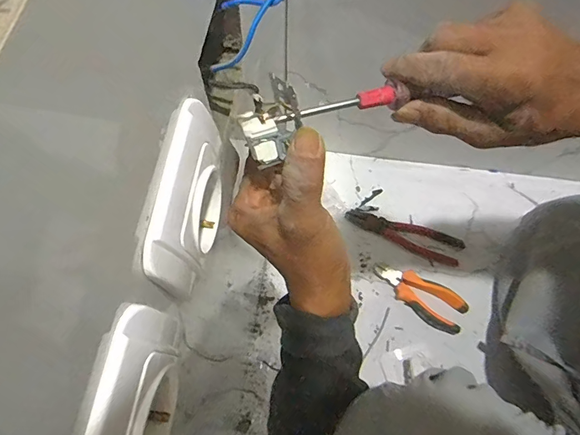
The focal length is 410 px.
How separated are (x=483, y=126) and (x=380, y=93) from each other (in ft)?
0.229

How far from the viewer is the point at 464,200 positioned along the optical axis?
0.722 m

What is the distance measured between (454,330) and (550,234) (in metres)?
0.194

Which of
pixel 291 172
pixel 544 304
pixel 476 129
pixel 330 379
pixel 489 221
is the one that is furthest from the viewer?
pixel 489 221

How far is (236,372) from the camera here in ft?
2.033

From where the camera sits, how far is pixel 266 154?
0.846ft

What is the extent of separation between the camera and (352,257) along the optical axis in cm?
68.5

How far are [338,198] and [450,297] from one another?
24.1cm

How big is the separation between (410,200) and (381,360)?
0.893 feet

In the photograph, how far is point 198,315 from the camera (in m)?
0.635

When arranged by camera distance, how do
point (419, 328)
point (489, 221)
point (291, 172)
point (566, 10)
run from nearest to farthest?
point (291, 172)
point (566, 10)
point (419, 328)
point (489, 221)

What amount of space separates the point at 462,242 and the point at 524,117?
18.64 inches

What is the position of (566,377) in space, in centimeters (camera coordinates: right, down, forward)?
(31.0, 17.9, 46.4)

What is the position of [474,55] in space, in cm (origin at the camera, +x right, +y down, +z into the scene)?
(11.0, -9.7, 24.7)

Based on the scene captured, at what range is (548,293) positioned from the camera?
55.5 cm

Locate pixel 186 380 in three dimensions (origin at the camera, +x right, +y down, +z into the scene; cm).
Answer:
(-15.0, 23.6, 60.1)

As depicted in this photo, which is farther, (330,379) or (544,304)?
(544,304)

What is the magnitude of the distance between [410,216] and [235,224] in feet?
1.558

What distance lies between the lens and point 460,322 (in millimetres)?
644

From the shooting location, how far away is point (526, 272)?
58.1 cm

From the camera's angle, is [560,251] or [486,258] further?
[486,258]

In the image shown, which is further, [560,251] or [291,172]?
[560,251]

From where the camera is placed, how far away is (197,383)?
604 millimetres
